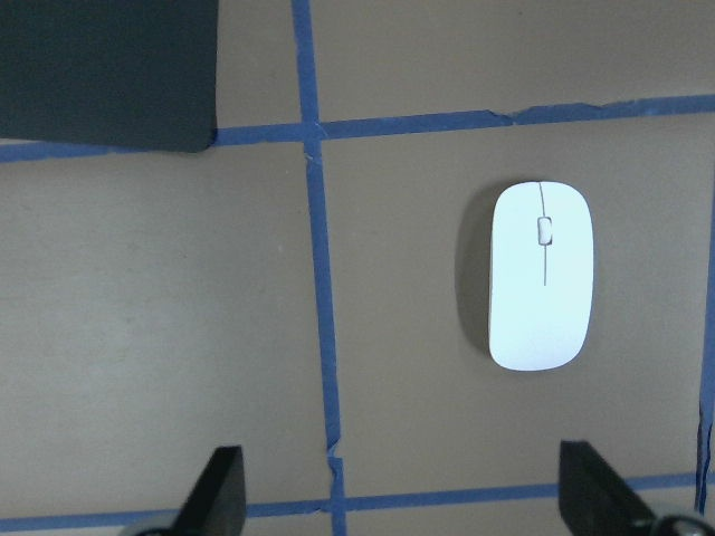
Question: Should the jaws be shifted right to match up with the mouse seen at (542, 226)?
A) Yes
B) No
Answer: A)

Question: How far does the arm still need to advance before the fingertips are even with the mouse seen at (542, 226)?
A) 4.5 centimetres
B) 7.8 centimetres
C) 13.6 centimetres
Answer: C)

